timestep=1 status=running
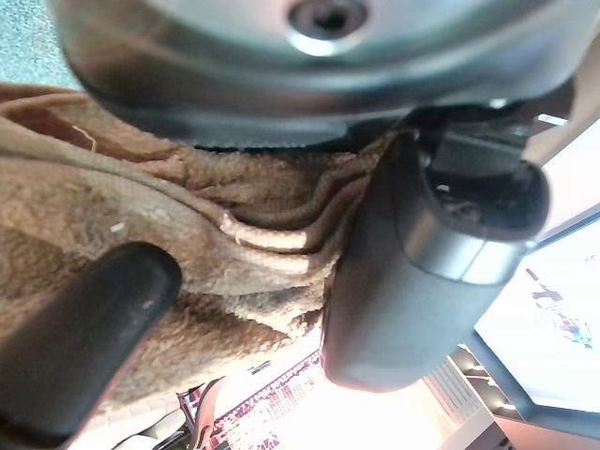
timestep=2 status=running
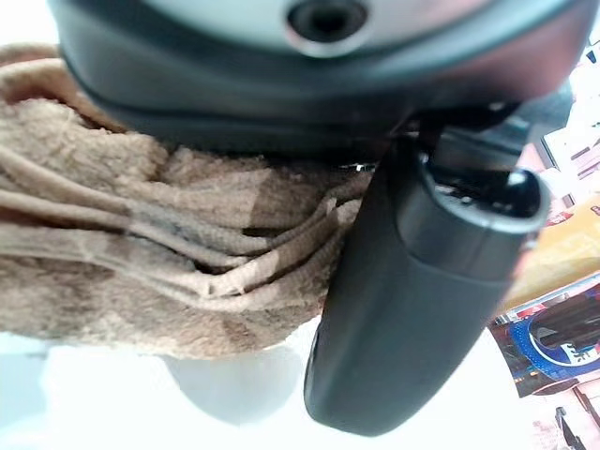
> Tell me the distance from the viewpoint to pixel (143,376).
106 mm
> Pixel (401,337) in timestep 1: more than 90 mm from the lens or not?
No
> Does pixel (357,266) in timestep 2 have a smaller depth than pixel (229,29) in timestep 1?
No
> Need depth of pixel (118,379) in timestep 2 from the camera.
101 mm
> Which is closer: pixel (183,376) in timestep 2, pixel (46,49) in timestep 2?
Pixel (46,49) in timestep 2
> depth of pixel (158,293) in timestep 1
73 mm
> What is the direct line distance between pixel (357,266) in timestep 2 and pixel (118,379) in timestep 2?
96 mm
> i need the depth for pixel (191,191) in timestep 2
75 mm
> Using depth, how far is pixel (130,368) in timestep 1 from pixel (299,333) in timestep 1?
53 mm
